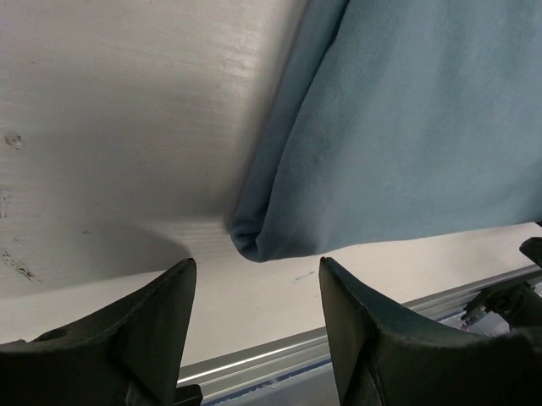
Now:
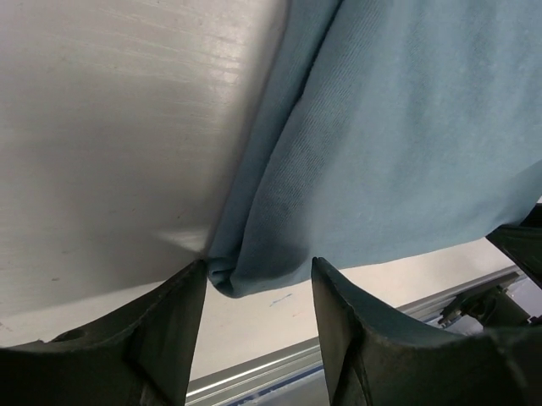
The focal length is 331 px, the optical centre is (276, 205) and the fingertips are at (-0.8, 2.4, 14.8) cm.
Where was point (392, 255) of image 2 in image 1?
[419, 231]
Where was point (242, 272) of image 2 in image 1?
[266, 239]
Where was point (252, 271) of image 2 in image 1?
[275, 240]
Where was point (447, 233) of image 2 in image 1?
[477, 213]
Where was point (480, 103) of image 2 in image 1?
[519, 62]
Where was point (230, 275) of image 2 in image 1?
[256, 238]
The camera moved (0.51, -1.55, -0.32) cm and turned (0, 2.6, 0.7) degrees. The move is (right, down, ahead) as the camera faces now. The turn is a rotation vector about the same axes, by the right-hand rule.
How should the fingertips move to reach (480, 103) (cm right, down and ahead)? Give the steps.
In image 1: (519, 62)
Lens distortion: small
Without the rotation = (519, 62) rotated by (0, -2.6, -0.7) degrees = (495, 64)
Disparity in y = 64 - 103 = -39 px
Pixels from centre = 64 - 205 = -141 px
Depth = (focal length * move down - pixels from centre * move ahead) / disparity = (331 * (-1.55) - (-141) * (-0.32)) / (-39) = (-513.05 - 45.12) / (-39) = -558.17 / (-39) = 14.3 cm
Right of the camera = (x - centre x) * depth / focal length = (480 - 276) * 14.3 / 331 = 8.8 cm
Down from the camera = (y - centre y) * depth / focal length = (103 - 205) * 14.3 / 331 = -4.4 cm
Offset = (right, down, depth) - fingertips = (8.8, -4.4, 14.3) - (-0.8, 2.4, 14.8) = (9.6, -6.8, -0.5) cm
If I closed now, would that point be between the fingertips? no
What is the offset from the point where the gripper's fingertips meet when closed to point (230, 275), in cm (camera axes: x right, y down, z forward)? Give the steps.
In image 1: (256, 238)
Lens distortion: small
Without the rotation = (256, 238) rotated by (0, -2.6, -0.7) degrees = (241, 238)
Disparity in y = 238 - 275 = -37 px
Pixels from centre = 238 - 205 = 33 px
Depth = (focal length * move down - pixels from centre * move ahead) / disparity = (331 * (-1.55) - 33 * (-0.32)) / (-37) = (-513.05 - (-10.56)) / (-37) = -502.49 / (-37) = 13.6 cm
Right of the camera = (x - centre x) * depth / focal length = (230 - 276) * 13.6 / 331 = -1.9 cm
Down from the camera = (y - centre y) * depth / focal length = (275 - 205) * 13.6 / 331 = 2.9 cm
Offset = (right, down, depth) - fingertips = (-1.9, 2.9, 13.6) - (-0.8, 2.4, 14.8) = (-1.1, 0.5, -1.2) cm
If I closed now, would that point be between the fingertips? yes
